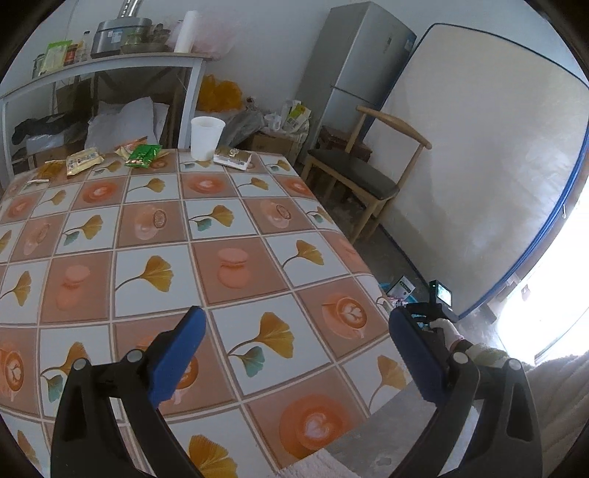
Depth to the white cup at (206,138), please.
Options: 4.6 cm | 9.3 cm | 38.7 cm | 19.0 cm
38.7 cm
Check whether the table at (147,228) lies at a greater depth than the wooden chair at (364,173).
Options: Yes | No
No
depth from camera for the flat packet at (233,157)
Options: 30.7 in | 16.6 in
16.6 in
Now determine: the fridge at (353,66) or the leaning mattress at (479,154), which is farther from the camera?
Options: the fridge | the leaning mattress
the fridge
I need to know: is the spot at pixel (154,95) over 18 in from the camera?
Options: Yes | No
Yes
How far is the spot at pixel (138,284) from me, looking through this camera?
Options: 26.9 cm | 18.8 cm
18.8 cm
